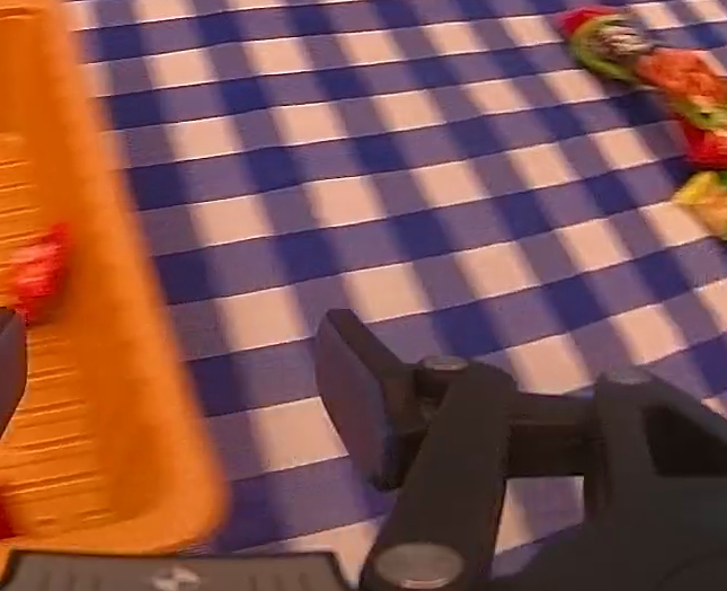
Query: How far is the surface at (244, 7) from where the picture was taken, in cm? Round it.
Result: 48
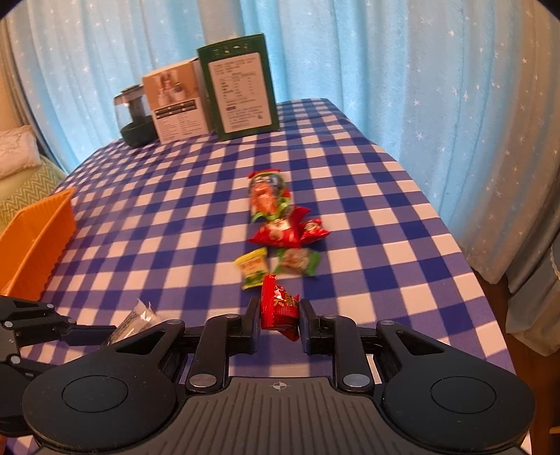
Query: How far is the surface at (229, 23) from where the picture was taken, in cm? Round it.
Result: 53
